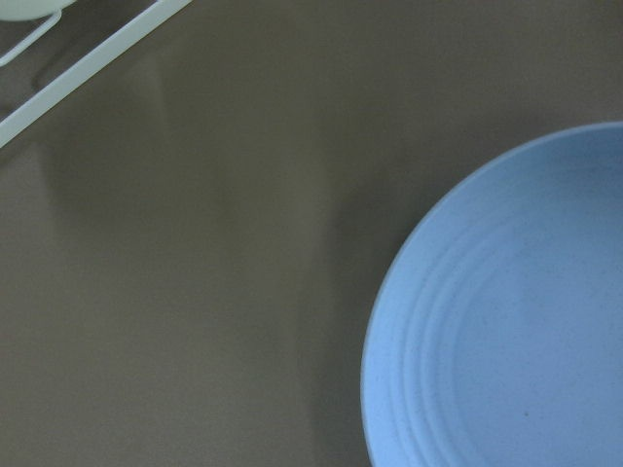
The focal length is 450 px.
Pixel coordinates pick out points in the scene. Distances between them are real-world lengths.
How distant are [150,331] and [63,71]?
0.467 ft

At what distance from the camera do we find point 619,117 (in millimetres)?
219

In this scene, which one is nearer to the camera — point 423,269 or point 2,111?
point 423,269

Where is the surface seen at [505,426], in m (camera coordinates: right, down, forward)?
(0.093, 0.092, 0.216)

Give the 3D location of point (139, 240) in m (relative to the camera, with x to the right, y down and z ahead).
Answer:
(-0.089, 0.003, 0.234)

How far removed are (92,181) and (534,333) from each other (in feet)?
0.767

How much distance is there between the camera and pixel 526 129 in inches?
8.74

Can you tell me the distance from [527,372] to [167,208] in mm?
195

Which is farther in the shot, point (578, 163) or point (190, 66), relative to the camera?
point (190, 66)

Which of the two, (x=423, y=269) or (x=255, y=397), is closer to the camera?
(x=423, y=269)

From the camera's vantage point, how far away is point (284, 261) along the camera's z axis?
229mm

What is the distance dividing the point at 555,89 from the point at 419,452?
18.7 cm

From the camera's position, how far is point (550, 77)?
0.221 meters

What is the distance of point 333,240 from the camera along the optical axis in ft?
0.746

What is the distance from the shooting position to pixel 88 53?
22.9cm

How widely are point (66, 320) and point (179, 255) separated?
2.72 inches

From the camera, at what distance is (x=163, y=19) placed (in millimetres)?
233

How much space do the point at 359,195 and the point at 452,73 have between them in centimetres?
7.6

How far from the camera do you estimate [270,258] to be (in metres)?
0.229

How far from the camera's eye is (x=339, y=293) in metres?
0.227

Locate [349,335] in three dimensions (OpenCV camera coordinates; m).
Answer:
(0.019, 0.050, 0.227)
